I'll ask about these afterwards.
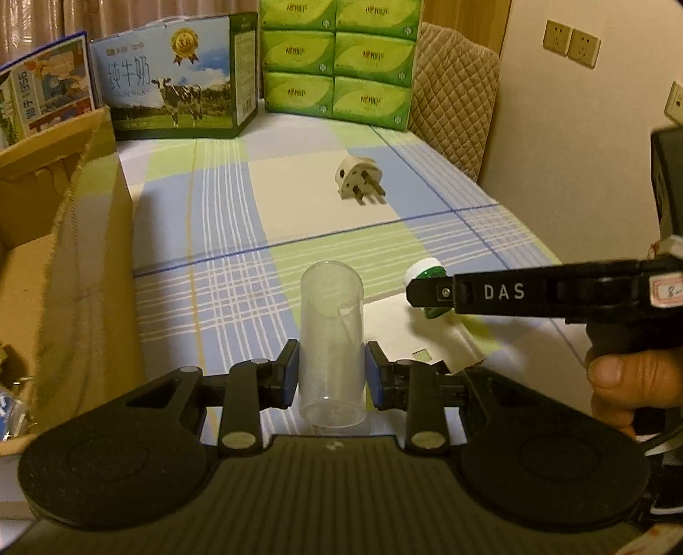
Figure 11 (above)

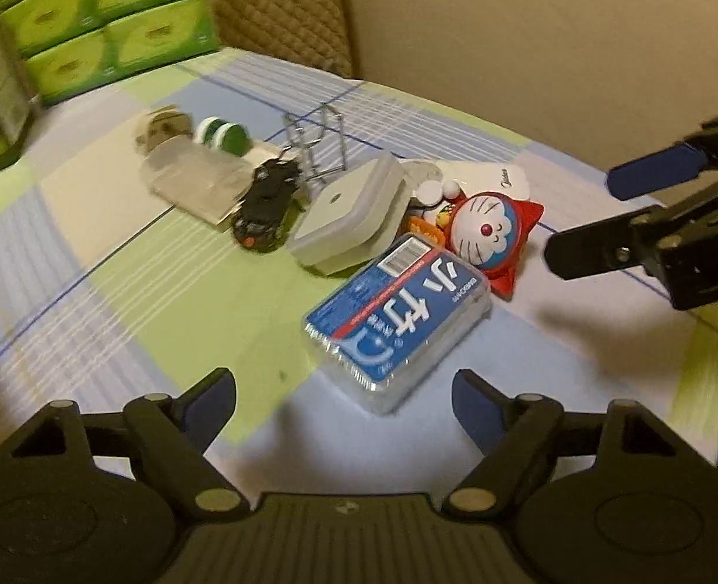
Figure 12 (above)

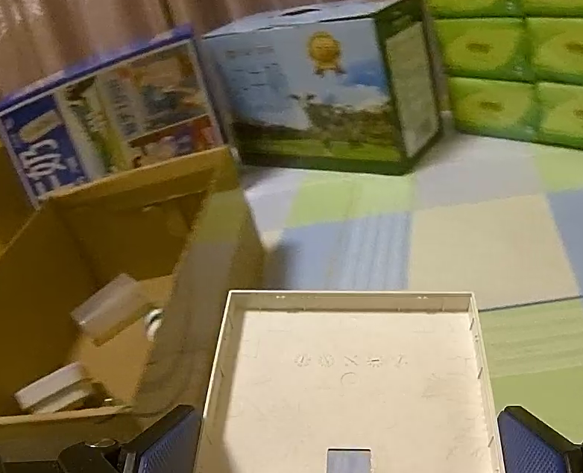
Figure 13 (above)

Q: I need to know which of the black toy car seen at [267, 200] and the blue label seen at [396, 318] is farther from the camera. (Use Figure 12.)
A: black toy car
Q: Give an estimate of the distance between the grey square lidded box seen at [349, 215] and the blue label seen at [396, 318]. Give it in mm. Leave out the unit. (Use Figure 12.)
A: 55
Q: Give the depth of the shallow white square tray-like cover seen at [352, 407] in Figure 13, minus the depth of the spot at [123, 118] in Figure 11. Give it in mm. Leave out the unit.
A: -272
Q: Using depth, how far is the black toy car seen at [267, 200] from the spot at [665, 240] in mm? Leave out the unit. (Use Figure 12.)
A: 226
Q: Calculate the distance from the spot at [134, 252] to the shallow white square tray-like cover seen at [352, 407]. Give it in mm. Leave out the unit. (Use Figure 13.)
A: 495
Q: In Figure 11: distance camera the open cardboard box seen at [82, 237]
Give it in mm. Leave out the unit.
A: 137
